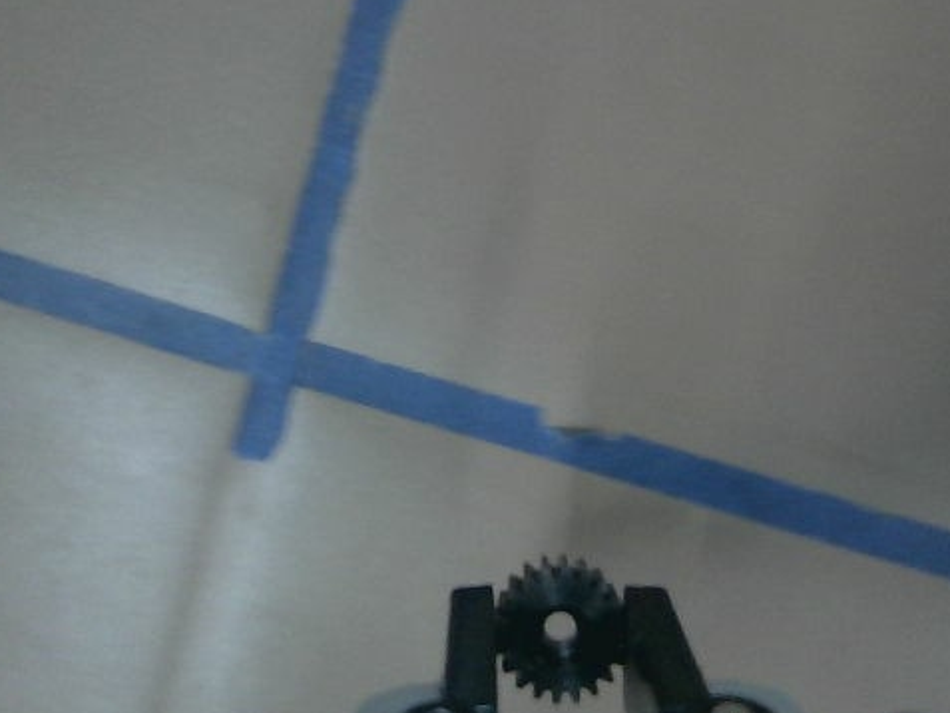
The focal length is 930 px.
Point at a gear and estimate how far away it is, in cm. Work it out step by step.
Pixel: (558, 656)
Edges: (556, 562), (566, 694)
Size in pixels = sqrt((566 - 556)^2 + (694 - 562)^2) = 132 px
Physical size: about 1.9 cm
Depth = focal length * physical size / size in pixels = 930 * 1.9 / 132 = 13.4 cm
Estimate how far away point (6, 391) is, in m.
0.194
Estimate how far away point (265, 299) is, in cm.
19.2
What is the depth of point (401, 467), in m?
0.193
